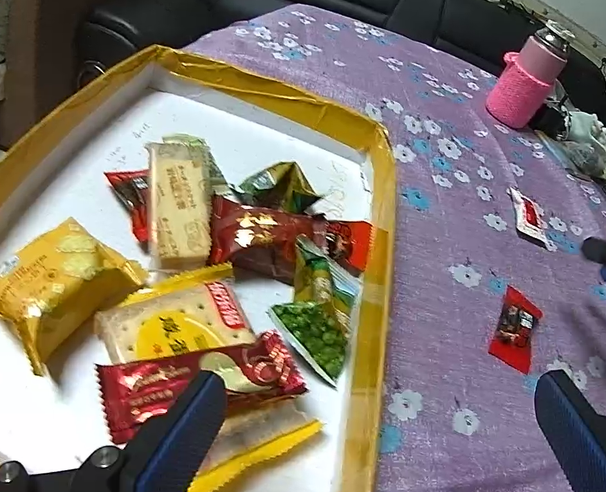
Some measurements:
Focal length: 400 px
**Question:** Looking at this photo, is point <398, 397> or point <410, 467> farther from where the picture was taken?
**Answer:** Out of point <398, 397> and point <410, 467>, the one further from the camera is point <398, 397>.

**Question:** Find the distance between point <273, 122> and the camera.
**Answer:** The distance from the camera to point <273, 122> is 32.3 cm.

**Question:** Could you estimate how far point <548, 26> is from the camera?
**Answer:** The camera sees point <548, 26> at a depth of 41.5 cm.

**Question:** Who's farther from the camera here, point <316, 413> or point <201, 441>?
**Answer:** Of the two, point <316, 413> and point <201, 441>, the farther is point <316, 413>.

**Question:** For this image, determine the depth of point <557, 282>.
**Answer:** The depth at point <557, 282> is 30.1 cm.

**Question:** How far from point <201, 441> is point <557, 282>?
**Answer:** Going straight from point <557, 282> to point <201, 441> covers 32.9 cm.

